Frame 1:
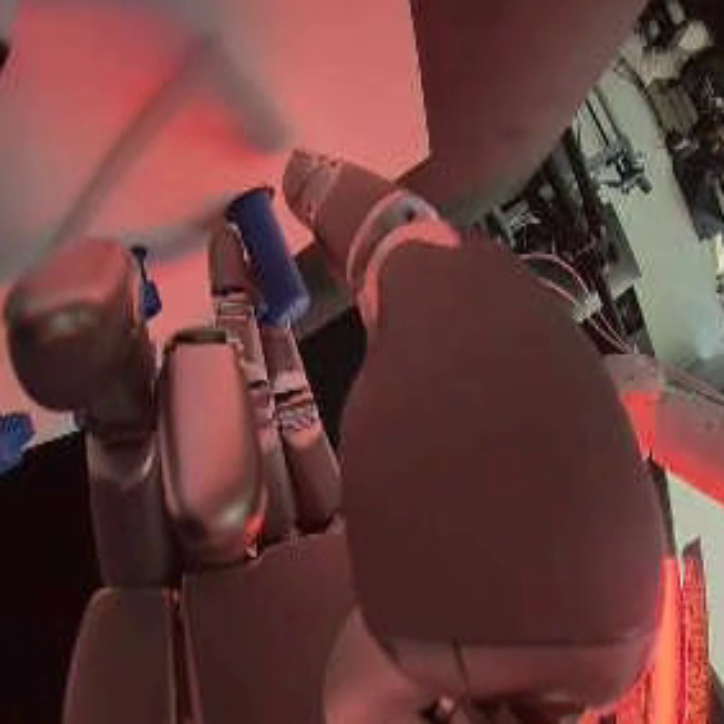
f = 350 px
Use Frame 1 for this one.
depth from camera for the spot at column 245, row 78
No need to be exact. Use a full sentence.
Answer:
The range from the camera to the spot at column 245, row 78 is 3 inches.
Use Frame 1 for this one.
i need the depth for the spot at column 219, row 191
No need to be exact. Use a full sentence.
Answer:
The spot at column 219, row 191 has a depth from the camera of 5 inches.
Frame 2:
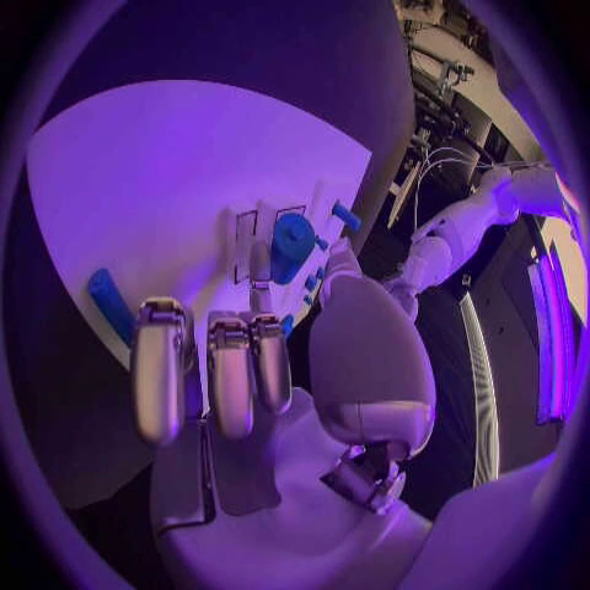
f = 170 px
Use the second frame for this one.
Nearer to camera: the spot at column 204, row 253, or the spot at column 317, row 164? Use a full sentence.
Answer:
Of the spot at column 204, row 253 and the spot at column 317, row 164, the one in front from the camera's view is the spot at column 204, row 253.
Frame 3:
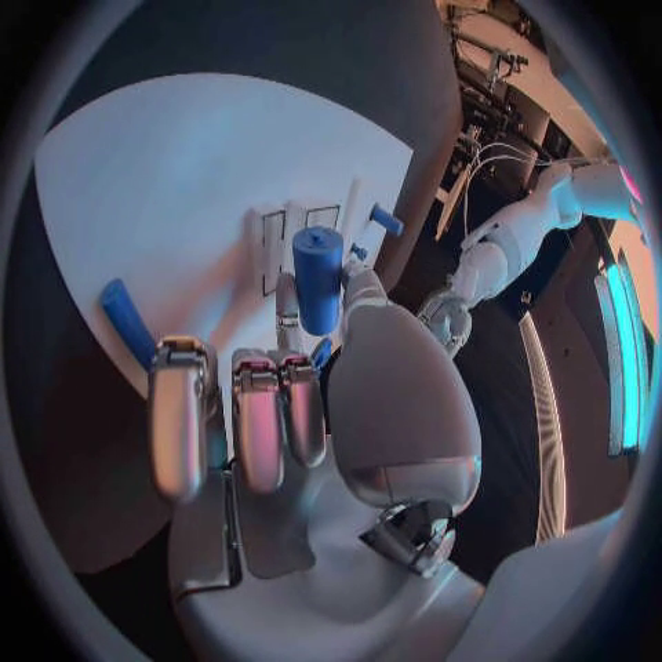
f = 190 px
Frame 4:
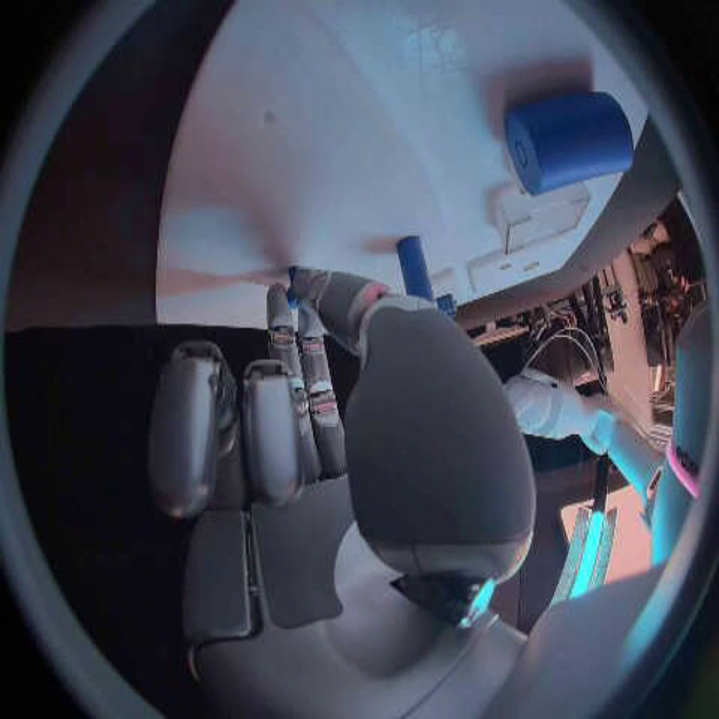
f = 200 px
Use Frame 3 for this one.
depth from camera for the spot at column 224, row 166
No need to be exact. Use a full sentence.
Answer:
The scene depth at the spot at column 224, row 166 is 3 inches.
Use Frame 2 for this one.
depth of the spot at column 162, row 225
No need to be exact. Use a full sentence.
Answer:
The camera is separated from the spot at column 162, row 225 by 3 inches.
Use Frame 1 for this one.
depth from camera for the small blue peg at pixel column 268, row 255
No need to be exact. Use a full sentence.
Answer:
Judging by eye, the small blue peg at pixel column 268, row 255 is 5 inches from the camera.
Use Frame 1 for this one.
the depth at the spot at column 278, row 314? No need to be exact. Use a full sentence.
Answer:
The estimated depth of the spot at column 278, row 314 from the camera is 5 inches.
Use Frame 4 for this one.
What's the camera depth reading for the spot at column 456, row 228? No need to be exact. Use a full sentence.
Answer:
The scene depth at the spot at column 456, row 228 is 5 inches.
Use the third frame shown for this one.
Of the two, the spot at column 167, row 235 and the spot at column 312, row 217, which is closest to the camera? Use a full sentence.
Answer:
Checking the spot at column 167, row 235 against the spot at column 312, row 217, the one with less depth is the spot at column 167, row 235.
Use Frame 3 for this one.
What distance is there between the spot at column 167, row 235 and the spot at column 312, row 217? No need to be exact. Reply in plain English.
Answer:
Straight-line distance, the spot at column 167, row 235 to the spot at column 312, row 217: 4 inches.
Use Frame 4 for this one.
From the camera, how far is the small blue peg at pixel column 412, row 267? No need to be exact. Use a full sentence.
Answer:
The range from the camera to the small blue peg at pixel column 412, row 267 is 4 inches.
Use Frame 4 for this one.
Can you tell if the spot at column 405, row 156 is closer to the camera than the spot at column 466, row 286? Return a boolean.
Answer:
True
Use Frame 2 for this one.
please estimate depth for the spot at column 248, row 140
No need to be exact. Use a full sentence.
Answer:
The camera's distance to the spot at column 248, row 140 comes out to 4 inches.
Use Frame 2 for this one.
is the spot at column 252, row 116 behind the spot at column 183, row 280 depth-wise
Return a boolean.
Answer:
False
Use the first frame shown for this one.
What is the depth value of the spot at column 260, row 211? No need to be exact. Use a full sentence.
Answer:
Measured from the camera, the spot at column 260, row 211 is 5 inches away.
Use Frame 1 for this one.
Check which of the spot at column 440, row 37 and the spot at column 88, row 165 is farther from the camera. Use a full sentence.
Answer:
Between the spot at column 440, row 37 and the spot at column 88, row 165, the greater distance from the camera belongs to the spot at column 440, row 37.
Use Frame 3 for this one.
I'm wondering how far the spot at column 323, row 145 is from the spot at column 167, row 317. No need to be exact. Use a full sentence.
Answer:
A straight line from the spot at column 167, row 317 to the spot at column 323, row 145 would be 6 inches long.
